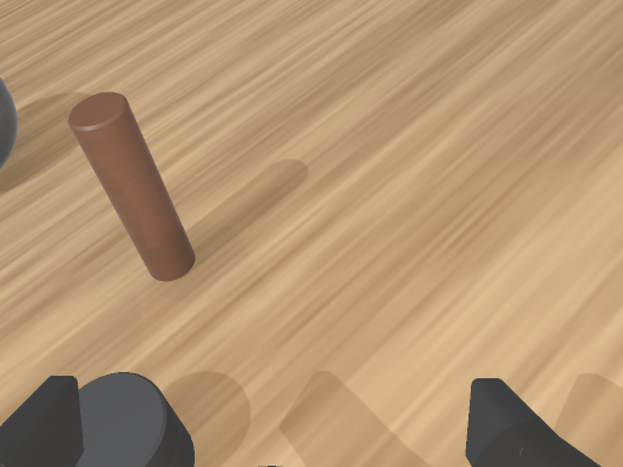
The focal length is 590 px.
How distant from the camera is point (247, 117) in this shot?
272 millimetres

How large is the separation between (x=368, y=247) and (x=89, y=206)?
122 mm

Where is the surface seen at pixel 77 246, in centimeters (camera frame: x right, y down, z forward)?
(-9.5, 0.5, 23.0)

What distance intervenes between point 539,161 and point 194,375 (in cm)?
14.4

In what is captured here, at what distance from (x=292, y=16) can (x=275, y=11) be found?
0.54 inches

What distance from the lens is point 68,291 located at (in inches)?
8.41

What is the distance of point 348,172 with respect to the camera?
0.23 m

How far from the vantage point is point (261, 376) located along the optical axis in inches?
7.02

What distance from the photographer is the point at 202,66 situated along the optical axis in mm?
310

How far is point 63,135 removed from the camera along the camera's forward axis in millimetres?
287

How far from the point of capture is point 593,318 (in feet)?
0.58

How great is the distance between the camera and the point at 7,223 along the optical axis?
0.809 ft

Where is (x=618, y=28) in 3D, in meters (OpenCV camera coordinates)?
(0.132, -0.089, 0.272)

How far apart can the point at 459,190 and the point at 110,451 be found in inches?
5.78

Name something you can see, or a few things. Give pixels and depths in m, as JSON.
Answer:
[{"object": "cylinder", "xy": [129, 431], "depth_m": 0.143}]
